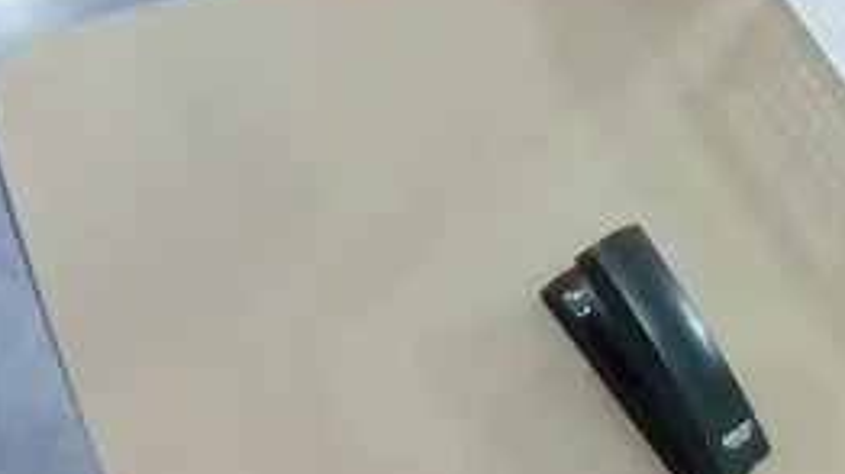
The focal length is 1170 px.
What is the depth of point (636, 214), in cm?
55.7
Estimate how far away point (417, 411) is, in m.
0.479
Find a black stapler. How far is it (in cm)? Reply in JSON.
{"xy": [617, 301], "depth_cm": 47.0}
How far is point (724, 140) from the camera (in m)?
0.594
